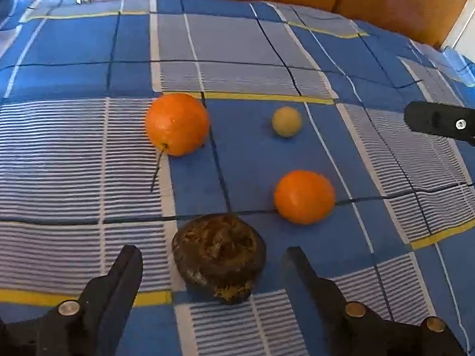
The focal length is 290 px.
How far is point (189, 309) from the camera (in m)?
0.140
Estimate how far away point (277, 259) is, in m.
0.165
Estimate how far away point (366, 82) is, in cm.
30.3
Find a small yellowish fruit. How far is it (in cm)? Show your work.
Location: (285, 121)
Edge pixels: (286, 106), (286, 137)
Size in the image = 137 − 106 = 31 px
Actual size ≈ 2.4 cm
Distance = focal length × actual size ÷ size in the image = 290 × 2.4 ÷ 31 = 22.5 cm
